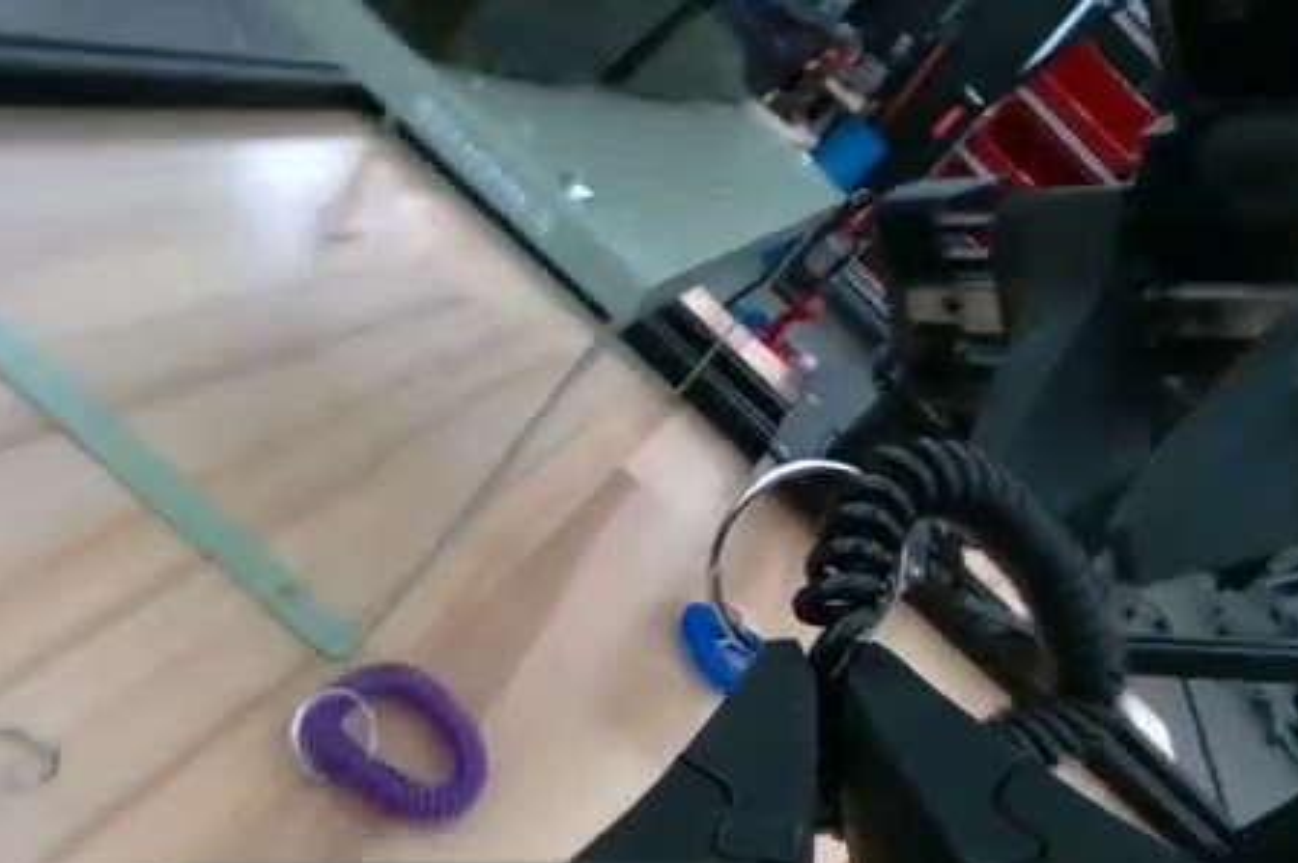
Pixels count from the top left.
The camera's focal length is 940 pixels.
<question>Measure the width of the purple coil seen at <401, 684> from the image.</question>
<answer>5.2cm.</answer>
